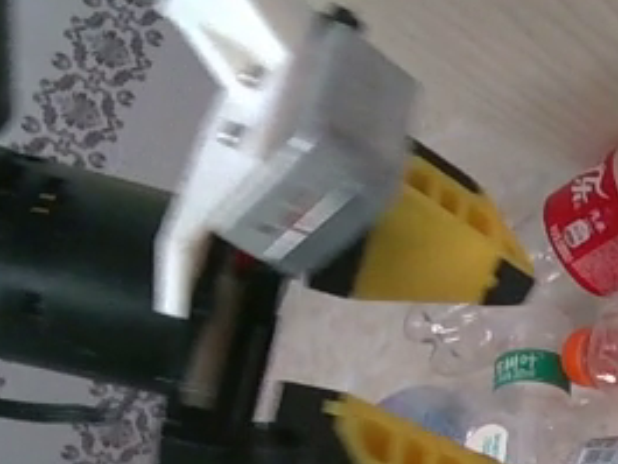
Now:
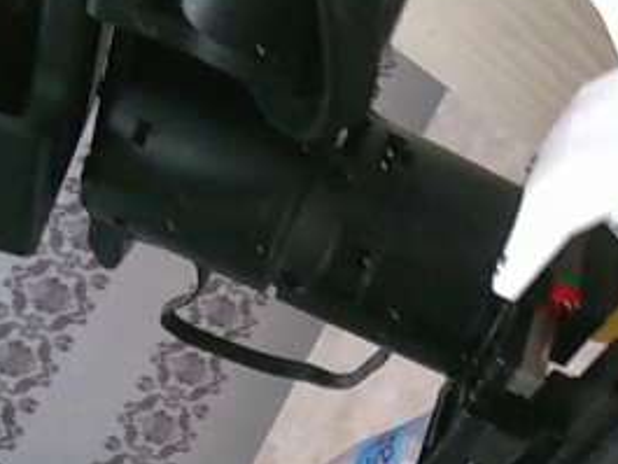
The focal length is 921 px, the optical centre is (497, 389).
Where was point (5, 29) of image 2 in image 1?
moved
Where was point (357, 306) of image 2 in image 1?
moved
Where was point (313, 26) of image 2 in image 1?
moved
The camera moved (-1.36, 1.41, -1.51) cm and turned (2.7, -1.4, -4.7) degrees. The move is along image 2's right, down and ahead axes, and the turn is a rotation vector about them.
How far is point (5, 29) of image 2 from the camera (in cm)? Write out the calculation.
In image 1: it moved, so can't triangulate
Depth: about 20.1 cm
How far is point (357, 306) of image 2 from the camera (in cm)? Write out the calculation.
In image 1: it moved, so can't triangulate
Depth: about 23.1 cm
